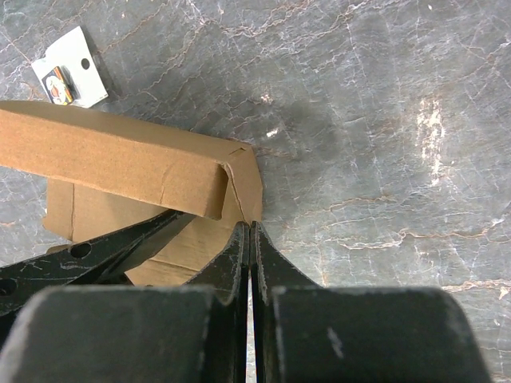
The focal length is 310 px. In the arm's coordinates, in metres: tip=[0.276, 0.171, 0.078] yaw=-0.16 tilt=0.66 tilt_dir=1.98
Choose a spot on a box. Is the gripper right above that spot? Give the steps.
Box: at (116, 171)
Going straight down, the gripper lands at: (288, 188)
Gap right in the picture ~ -0.050 m
Gap up in the picture ~ 0.031 m
Picture right, in the arm's axes = (cos(yaw), sin(yaw)) = (cos(-0.16), sin(-0.16)) = (0.987, -0.159)
Picture up, in the arm's axes = (-sin(yaw), cos(yaw)) = (0.159, 0.987)
Move = gap right * picture right + gap up * picture up = -0.050 * (0.987, -0.159) + 0.031 * (0.159, 0.987) = (-0.044, 0.039) m
Goal = tip + move = (0.276, 0.171) + (-0.044, 0.039) = (0.232, 0.210) m
Distance to move = sqrt((-0.044)**2 + 0.039**2) = 0.059 m
Lined up (within 0.02 m)? 0.059 >= 0.02, so no
